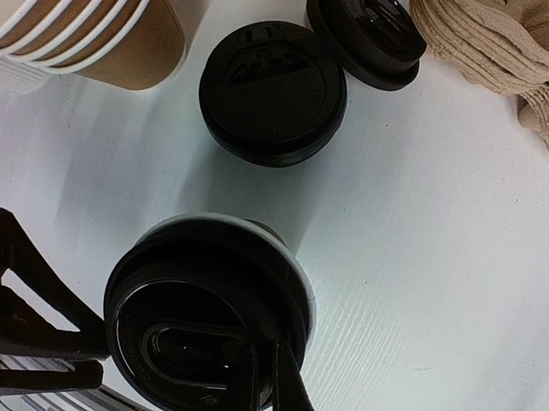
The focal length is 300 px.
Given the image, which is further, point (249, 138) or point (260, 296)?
point (249, 138)

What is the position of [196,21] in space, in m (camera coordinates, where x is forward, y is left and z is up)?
(0.196, 0.057, 0.145)

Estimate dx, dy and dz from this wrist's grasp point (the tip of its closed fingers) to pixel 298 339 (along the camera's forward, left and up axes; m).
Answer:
(0.008, -0.012, 0.003)

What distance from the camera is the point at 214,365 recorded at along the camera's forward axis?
0.100 m

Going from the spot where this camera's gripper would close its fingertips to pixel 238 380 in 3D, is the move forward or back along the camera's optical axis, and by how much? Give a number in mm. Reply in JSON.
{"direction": "back", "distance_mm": 24}

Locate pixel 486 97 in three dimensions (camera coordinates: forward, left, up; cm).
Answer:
(18.2, -17.7, 8.8)

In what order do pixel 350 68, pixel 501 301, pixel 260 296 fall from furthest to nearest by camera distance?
pixel 501 301 → pixel 350 68 → pixel 260 296

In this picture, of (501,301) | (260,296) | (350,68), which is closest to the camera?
(260,296)

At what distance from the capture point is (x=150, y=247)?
0.103 m

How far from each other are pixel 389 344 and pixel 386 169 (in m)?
0.136

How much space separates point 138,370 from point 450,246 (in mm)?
216

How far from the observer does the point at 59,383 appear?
102 millimetres

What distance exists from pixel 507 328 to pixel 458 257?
0.103m

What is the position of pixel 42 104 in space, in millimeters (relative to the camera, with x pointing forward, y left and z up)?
(212, 215, 98)

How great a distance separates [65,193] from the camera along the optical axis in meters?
0.215

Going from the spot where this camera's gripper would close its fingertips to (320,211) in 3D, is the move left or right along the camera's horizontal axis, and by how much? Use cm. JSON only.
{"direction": "right", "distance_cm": 3.6}

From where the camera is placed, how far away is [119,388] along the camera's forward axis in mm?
228

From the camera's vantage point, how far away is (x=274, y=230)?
0.203 metres

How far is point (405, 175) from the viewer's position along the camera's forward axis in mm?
193

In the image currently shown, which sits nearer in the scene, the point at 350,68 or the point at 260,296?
the point at 260,296

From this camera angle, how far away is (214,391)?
10.1 centimetres

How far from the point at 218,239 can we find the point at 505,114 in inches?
9.63

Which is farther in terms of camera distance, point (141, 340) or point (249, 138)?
point (249, 138)

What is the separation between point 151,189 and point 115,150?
46 mm

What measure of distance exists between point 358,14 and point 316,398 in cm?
28.4

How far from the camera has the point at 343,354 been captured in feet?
0.677

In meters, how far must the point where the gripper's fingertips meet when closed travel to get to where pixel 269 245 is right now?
0.041
